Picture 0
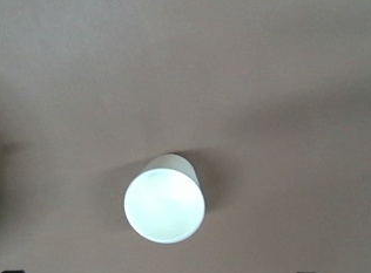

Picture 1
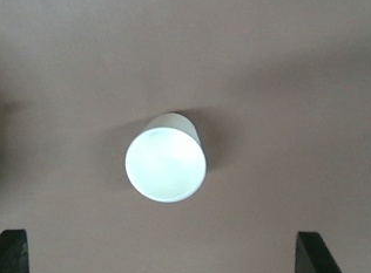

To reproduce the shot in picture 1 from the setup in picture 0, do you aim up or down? down
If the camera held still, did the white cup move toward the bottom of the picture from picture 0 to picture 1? no
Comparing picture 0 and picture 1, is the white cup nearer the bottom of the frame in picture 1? no
